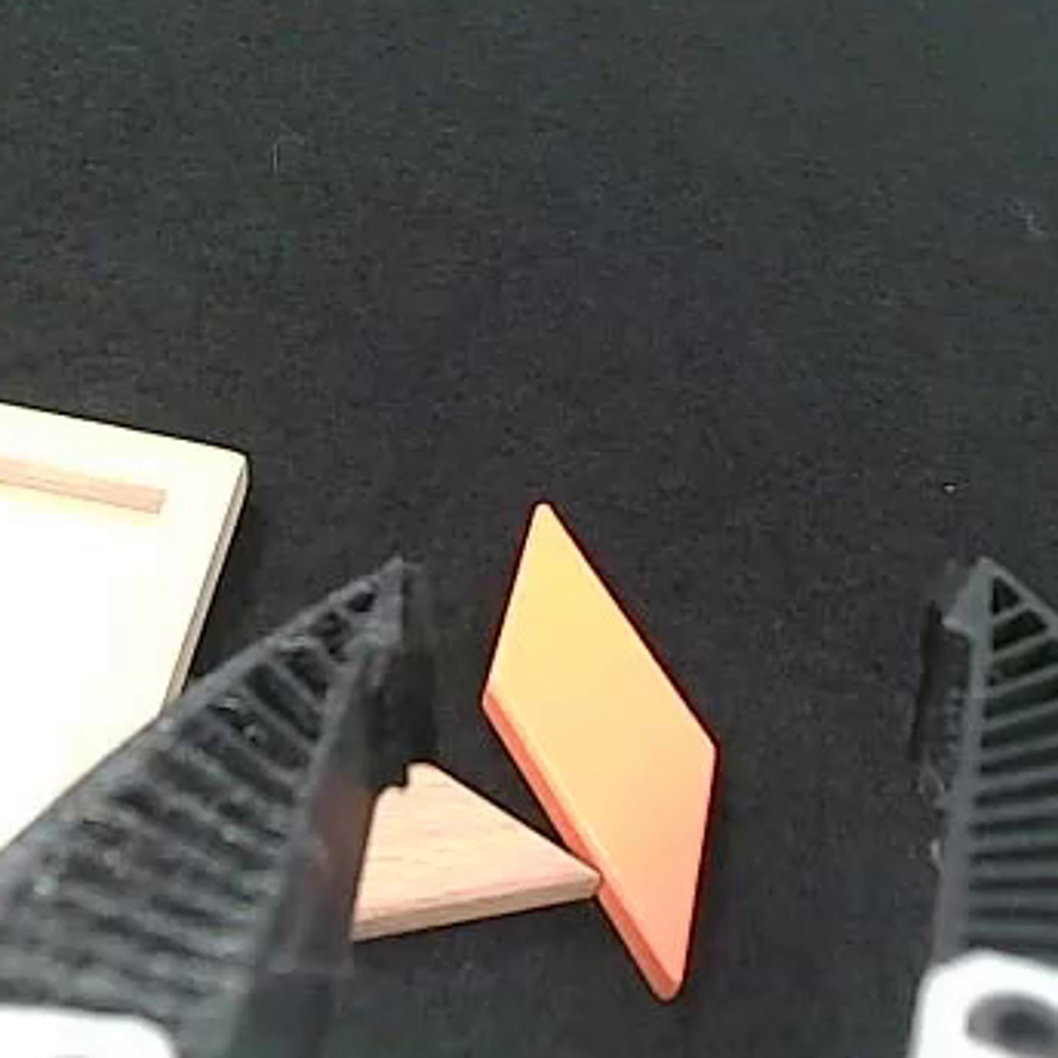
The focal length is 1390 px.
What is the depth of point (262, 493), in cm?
21.9
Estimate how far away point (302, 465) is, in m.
0.223
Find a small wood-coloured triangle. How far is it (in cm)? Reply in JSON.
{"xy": [462, 856], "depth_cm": 18.2}
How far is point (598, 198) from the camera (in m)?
0.271
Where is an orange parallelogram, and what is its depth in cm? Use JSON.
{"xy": [598, 751], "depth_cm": 19.0}
